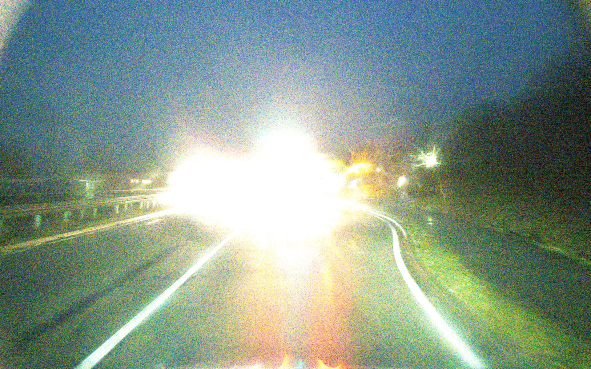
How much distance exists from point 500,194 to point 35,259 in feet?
81.8

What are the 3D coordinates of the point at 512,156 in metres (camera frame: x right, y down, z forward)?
(11.48, -1.27, 26.91)

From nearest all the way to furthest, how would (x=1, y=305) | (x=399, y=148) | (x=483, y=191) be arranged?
(x=1, y=305), (x=483, y=191), (x=399, y=148)

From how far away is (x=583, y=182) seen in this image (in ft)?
63.1

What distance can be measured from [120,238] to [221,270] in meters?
5.88

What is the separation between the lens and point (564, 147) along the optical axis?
21.5 metres

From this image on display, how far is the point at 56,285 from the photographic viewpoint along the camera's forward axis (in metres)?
7.23

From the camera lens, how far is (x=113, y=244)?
1223cm

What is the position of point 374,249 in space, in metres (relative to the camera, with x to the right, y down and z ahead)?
(1.81, 1.59, 12.15)

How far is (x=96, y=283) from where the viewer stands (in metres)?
7.60

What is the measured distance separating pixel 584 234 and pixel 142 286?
12247 mm

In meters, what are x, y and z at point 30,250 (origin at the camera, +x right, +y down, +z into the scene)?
(-5.92, 1.44, 10.88)

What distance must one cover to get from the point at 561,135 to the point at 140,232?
63.6 feet

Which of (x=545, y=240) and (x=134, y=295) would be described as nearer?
(x=134, y=295)

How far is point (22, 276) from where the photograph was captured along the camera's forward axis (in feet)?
25.8

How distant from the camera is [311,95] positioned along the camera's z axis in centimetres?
6217

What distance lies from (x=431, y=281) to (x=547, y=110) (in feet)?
68.0

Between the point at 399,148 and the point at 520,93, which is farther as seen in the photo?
the point at 399,148

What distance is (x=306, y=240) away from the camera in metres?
12.5

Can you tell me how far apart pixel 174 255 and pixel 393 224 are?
1150cm

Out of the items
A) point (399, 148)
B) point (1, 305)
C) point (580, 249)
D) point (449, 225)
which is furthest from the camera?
point (399, 148)

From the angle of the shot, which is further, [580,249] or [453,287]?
[580,249]

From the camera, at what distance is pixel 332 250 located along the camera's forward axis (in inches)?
485
